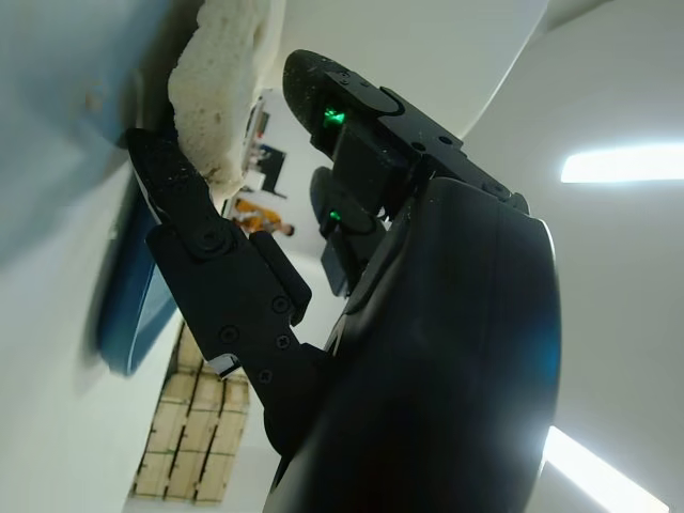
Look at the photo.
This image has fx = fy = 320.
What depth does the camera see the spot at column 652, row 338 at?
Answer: 5 feet
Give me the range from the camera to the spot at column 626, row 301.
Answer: 5 feet
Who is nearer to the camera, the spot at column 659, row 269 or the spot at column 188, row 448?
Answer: the spot at column 659, row 269
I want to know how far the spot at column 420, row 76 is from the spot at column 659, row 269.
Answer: 7 feet
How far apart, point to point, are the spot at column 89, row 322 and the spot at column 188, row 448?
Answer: 11 feet
